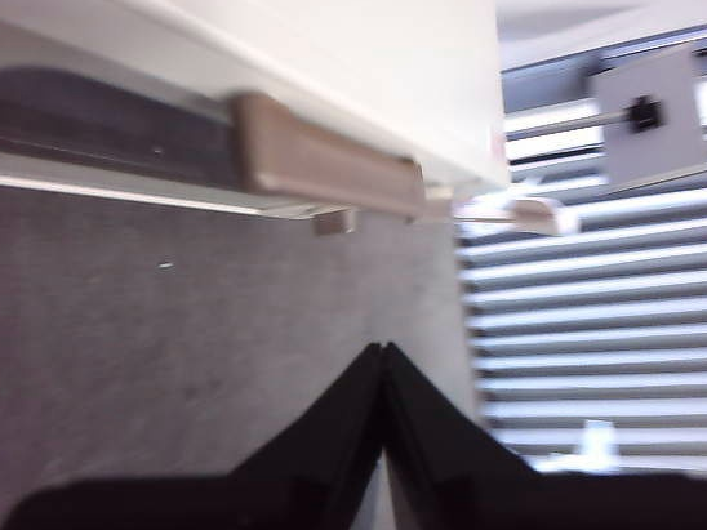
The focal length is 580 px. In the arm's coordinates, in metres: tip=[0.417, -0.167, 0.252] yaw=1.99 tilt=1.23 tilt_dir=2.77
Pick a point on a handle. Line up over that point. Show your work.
Handle: at (327, 169)
Going straight down, the gripper lands: left of the picture
Gap right in the picture ≈ 0.032 m
Gap up in the picture ≈ 0.076 m
Picture right, in the arm's axes = (cos(yaw), sin(yaw)) = (cos(1.99), sin(1.99)) = (-0.407, 0.913)
Picture up, in the arm's axes = (-sin(yaw), cos(yaw)) = (-0.913, -0.407)
Move = gap right × picture right + gap up × picture up = 0.032 × (-0.407, 0.913) + 0.076 × (-0.913, -0.407) = (-0.082, -0.002) m
Target = tip + move = (0.417, -0.167) + (-0.082, -0.002) = (0.335, -0.169) m
Length of the move = √((-0.082)² + (-0.002)²) = 0.082 m
Already lined up (within 0.02 m)? 0.082 ≥ 0.02, so no
